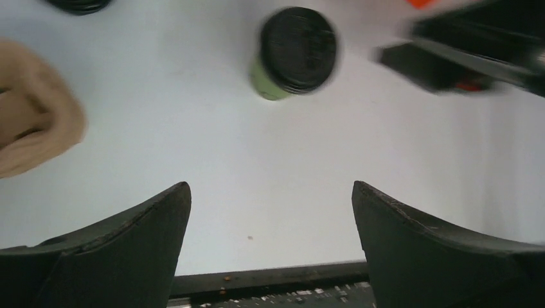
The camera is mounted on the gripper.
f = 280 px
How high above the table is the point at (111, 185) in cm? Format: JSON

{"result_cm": 0.0}

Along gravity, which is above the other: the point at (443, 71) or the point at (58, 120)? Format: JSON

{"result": "point at (443, 71)"}

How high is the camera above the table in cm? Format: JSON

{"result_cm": 36.4}

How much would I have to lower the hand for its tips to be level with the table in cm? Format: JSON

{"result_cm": 22.1}

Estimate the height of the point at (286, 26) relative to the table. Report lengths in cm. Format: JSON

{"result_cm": 11.6}

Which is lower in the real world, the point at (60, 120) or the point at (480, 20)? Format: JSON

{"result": "point at (60, 120)"}

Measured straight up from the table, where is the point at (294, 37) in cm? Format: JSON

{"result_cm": 11.6}

